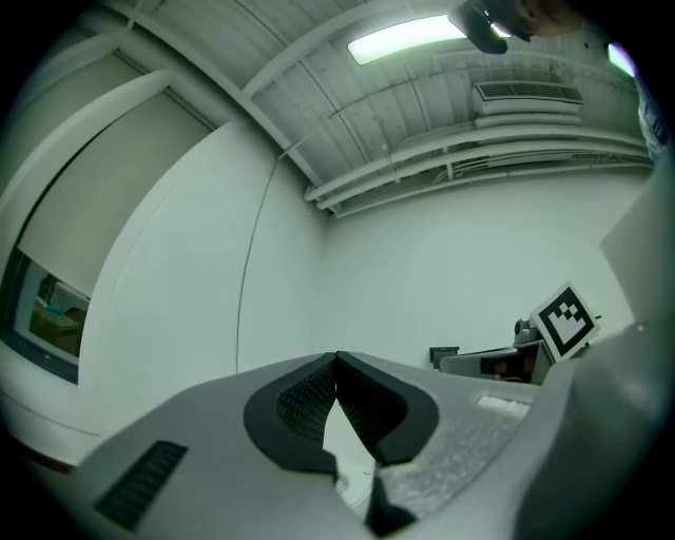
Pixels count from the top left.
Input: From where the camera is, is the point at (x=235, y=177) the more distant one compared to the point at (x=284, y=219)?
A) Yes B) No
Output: B)
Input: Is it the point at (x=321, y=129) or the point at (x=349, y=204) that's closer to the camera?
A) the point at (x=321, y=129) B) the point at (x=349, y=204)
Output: A)
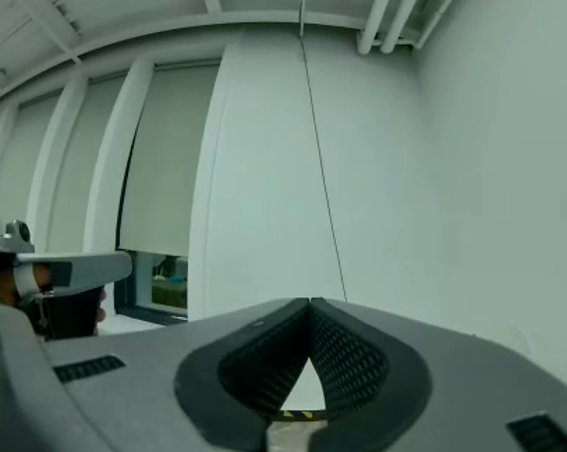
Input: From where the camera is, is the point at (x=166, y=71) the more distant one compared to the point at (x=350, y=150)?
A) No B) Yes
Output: B)
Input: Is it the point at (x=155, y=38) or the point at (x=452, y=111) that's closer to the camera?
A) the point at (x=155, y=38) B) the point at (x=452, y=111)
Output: B)
